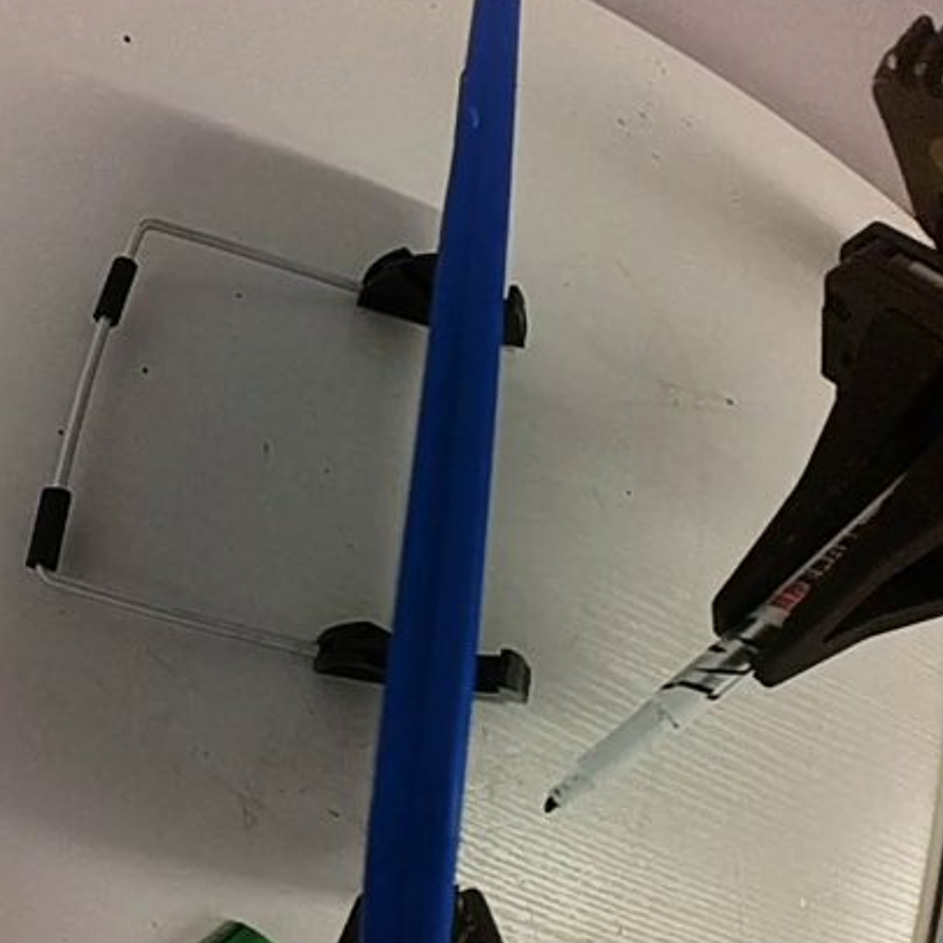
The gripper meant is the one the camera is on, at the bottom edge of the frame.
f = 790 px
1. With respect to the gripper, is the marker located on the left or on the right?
right
